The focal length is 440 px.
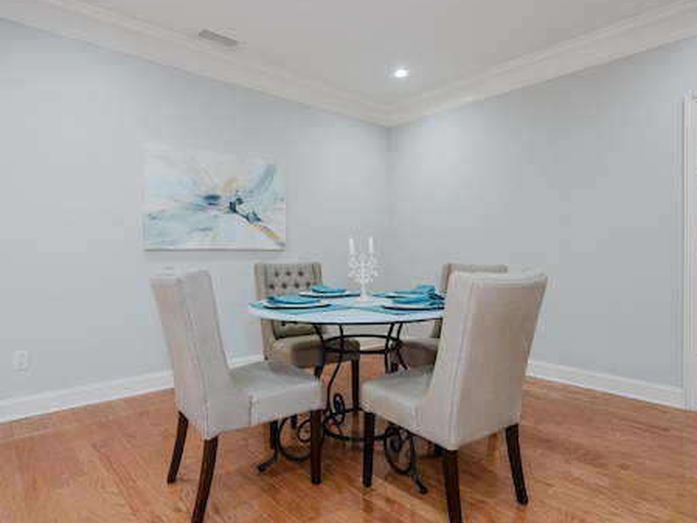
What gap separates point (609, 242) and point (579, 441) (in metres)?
1.51

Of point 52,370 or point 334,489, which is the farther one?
point 52,370

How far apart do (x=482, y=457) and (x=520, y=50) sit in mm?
2993

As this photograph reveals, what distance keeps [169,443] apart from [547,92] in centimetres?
365

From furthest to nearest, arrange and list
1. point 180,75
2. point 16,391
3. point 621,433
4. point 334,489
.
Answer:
1. point 180,75
2. point 16,391
3. point 621,433
4. point 334,489

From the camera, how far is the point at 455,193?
13.8 ft

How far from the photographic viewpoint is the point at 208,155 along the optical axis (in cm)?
364

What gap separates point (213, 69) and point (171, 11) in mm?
666

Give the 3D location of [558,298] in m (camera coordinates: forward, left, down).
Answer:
(3.46, -1.70, 0.30)

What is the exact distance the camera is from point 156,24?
319 centimetres

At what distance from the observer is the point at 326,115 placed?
4.43 m

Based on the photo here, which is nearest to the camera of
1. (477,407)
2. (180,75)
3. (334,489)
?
(477,407)

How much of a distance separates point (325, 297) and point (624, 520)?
66.7 inches

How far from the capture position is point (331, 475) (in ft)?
7.04

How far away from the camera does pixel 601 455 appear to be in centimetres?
222

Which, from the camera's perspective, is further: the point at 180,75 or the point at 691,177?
the point at 180,75

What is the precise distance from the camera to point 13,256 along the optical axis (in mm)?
2928

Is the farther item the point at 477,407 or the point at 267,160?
the point at 267,160

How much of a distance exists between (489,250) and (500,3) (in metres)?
2.00

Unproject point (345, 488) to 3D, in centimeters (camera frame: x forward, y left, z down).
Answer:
(202, 0, 101)

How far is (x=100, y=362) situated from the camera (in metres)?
3.24

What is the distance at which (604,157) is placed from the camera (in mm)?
3151

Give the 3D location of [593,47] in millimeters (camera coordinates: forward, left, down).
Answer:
(3133, -1848, -1614)
